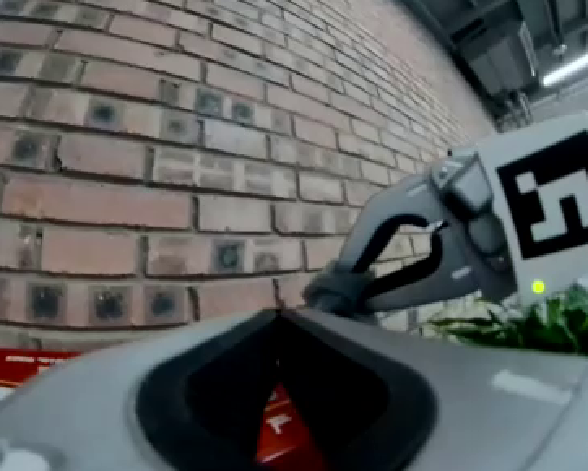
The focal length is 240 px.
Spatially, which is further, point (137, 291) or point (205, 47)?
point (205, 47)

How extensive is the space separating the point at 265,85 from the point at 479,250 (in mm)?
431

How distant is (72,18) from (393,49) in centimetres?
116.7

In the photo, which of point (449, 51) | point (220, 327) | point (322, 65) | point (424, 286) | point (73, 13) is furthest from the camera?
point (449, 51)

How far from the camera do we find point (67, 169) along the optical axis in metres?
0.211

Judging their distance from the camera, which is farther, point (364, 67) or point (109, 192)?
point (364, 67)

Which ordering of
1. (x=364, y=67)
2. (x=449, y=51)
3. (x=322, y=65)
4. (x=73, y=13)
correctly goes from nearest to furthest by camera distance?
(x=73, y=13) < (x=322, y=65) < (x=364, y=67) < (x=449, y=51)

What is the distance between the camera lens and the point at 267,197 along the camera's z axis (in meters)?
0.381

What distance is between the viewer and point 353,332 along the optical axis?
9.3 centimetres

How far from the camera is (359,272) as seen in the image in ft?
0.639

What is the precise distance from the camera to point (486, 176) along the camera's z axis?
11.3 cm

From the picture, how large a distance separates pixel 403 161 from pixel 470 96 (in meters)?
2.214

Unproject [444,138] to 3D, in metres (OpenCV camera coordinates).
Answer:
(0.705, -0.417, 0.995)

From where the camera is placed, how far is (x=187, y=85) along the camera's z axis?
311mm

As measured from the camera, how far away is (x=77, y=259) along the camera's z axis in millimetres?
217

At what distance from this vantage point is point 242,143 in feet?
1.189

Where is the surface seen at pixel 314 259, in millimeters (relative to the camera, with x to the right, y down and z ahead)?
(35, 41, 427)

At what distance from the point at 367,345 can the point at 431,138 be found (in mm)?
1041

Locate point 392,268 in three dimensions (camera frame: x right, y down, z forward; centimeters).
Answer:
(22.7, 8.1, 56.4)

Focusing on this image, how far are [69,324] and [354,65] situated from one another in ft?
2.816

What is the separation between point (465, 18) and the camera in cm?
152.9

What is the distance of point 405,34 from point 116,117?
5.129 feet

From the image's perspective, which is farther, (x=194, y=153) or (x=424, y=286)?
(x=194, y=153)
